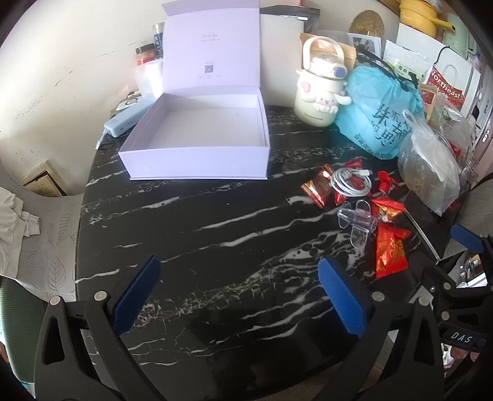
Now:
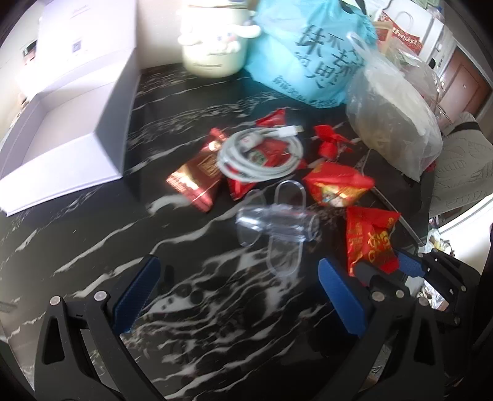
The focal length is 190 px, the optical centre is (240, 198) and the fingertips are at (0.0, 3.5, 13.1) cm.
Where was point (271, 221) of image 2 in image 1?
[355, 217]
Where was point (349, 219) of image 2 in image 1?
[380, 229]
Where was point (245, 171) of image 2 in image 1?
[344, 189]
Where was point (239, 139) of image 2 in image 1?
[341, 172]
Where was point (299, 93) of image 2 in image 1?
[369, 147]
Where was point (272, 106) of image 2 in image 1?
[352, 154]
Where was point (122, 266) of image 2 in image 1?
[268, 229]
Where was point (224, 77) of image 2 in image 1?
[321, 127]
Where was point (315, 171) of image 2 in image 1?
[376, 198]
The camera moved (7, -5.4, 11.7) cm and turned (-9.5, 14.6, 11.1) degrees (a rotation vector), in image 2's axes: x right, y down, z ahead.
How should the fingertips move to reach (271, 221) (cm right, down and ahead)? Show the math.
Match in image 1: (355, 217)
Lens distortion: significant, but it mostly cancels in the depth
Without the rotation = (355, 217) rotated by (9.5, -14.6, -11.1) degrees = (296, 169)
Parallax in y = 169 - 221 = -52 px
Pixels from centre = 169 - 198 = -29 px
Depth = (focal length * move down - pixels from centre * move ahead) / parallax = (190 * (-5.4) - (-29) * 11.7) / (-52) = (-1026 - (-339.3)) / (-52) = -686.7 / (-52) = 13.2 cm
Right of the camera = (x - centre x) * depth / focal length = (271 - 240) * 13.2 / 190 = 2.2 cm
Down from the camera = (y - centre y) * depth / focal length = (221 - 198) * 13.2 / 190 = 1.6 cm
From the fingertips = (right, down, depth) - fingertips = (2.2, 1.6, 13.2) - (0.0, 3.5, 13.1) = (2.2, -1.9, 0.1) cm
Is that point where the fingertips would close? maybe
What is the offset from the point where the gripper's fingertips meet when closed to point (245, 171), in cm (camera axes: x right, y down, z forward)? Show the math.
Match in image 1: (344, 189)
Lens distortion: too large to triangulate
Depth ≈ 13.6 cm
Right of the camera = (x - centre x) * depth / focal length = (245 - 240) * 13.6 / 190 = 0.4 cm
Down from the camera = (y - centre y) * depth / focal length = (171 - 198) * 13.6 / 190 = -1.9 cm
From the fingertips = (right, down, depth) - fingertips = (0.4, -1.9, 13.6) - (0.0, 3.5, 13.1) = (0.4, -5.4, 0.5) cm
Is that point where the fingertips would close? no
